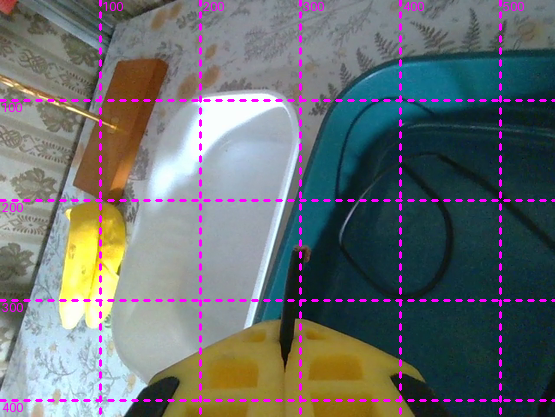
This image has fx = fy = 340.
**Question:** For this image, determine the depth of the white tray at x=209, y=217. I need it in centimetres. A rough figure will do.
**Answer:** 35 cm

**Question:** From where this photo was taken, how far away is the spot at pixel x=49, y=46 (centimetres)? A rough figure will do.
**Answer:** 61 cm

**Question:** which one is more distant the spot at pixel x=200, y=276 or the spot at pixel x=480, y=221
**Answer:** The spot at pixel x=200, y=276

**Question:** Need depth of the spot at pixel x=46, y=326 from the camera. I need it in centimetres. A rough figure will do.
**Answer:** 51 cm

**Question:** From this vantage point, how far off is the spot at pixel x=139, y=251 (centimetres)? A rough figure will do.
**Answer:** 33 cm

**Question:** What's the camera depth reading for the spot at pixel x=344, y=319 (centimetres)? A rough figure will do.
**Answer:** 25 cm

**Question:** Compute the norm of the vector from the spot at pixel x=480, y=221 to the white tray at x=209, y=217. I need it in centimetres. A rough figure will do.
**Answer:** 25 cm

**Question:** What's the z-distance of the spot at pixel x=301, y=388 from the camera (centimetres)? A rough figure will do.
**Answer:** 6 cm

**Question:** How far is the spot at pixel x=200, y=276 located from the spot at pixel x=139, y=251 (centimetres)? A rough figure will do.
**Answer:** 6 cm

